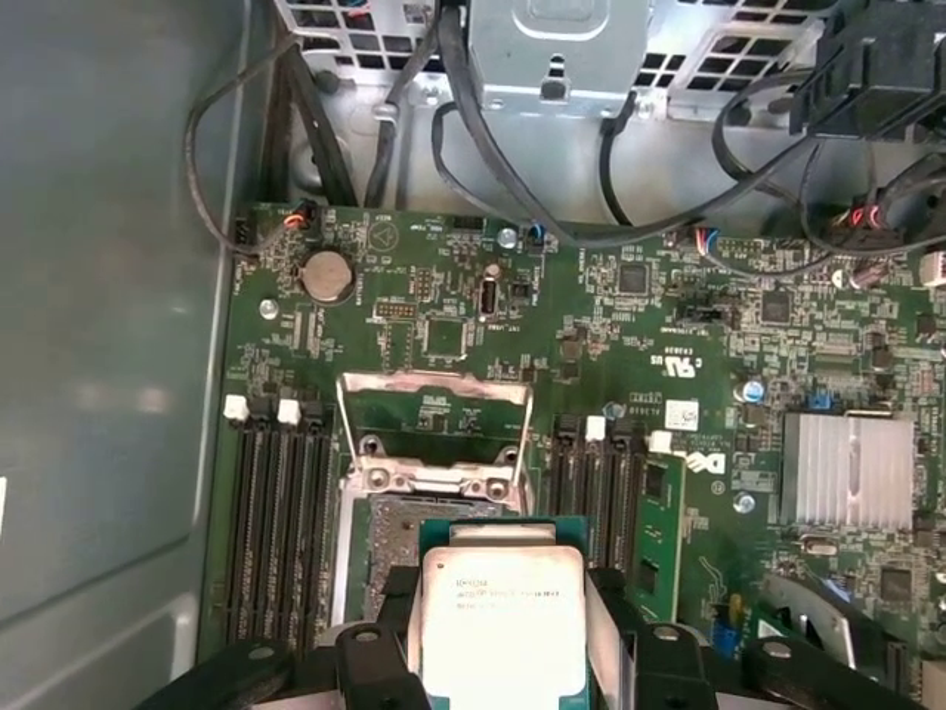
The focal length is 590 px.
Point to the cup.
I can't tell, because I don't see any cup.
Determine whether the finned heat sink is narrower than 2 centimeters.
no
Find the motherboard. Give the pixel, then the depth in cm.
(621, 340), 23 centimeters
